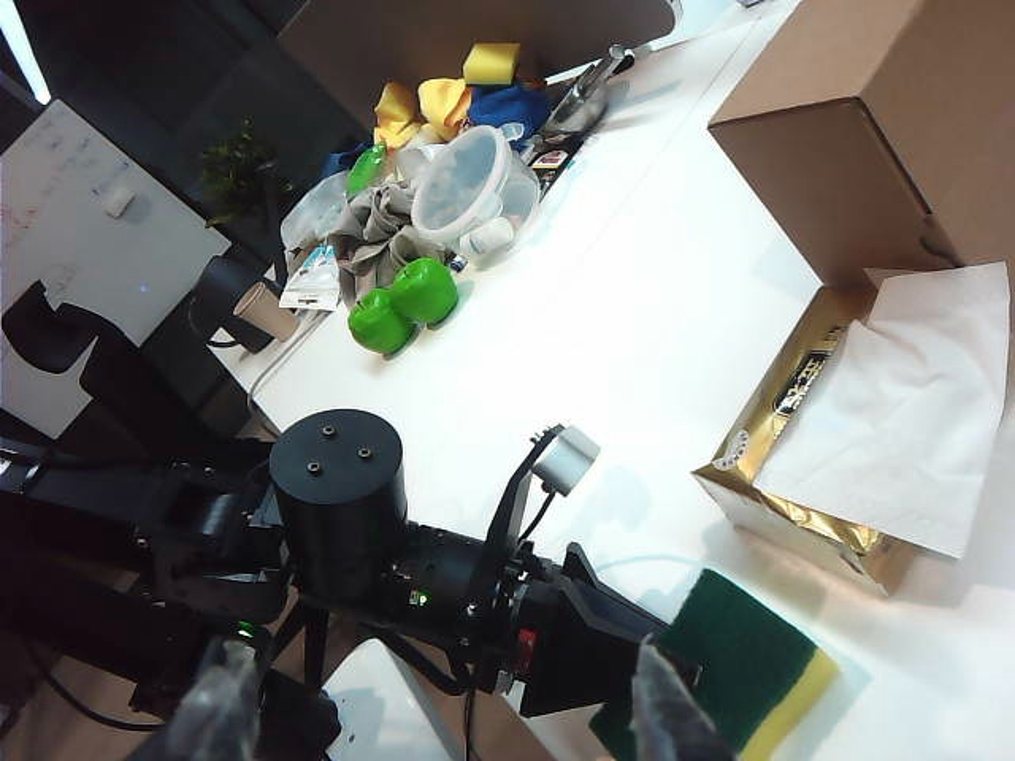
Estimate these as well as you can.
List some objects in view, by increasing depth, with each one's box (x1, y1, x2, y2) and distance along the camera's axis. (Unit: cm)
- open cardboard box: [695, 0, 1015, 591]; 29.1 cm
- white napkin: [755, 263, 1009, 556]; 31.6 cm
- gold wrapped snack bar: [695, 287, 915, 595]; 31.7 cm
- yellow sponge: [741, 650, 837, 761]; 33.1 cm
- green apple: [390, 257, 458, 323]; 88.1 cm
- green apple: [347, 287, 414, 354]; 91.5 cm
- clear plastic container: [412, 125, 539, 257]; 95.7 cm
- gray cloth: [330, 182, 452, 308]; 101.6 cm
- yellow sponge: [463, 43, 520, 86]; 105.7 cm
- yellow cloth: [419, 78, 471, 141]; 116.7 cm
- brown paper cup: [233, 282, 300, 341]; 137.5 cm
- yellow cloth: [374, 81, 420, 149]; 142.3 cm
- clear plastic container: [281, 171, 349, 252]; 145.4 cm
- green potted plant: [201, 117, 293, 227]; 160.5 cm

